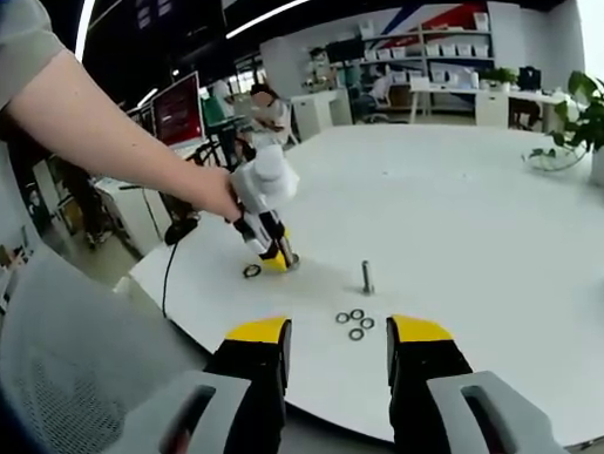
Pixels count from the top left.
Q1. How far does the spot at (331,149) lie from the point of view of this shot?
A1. 0.936m.

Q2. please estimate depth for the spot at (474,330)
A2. 0.233m.

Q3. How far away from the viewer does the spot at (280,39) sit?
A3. 5.043m.

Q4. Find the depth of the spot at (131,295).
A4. 0.468m.

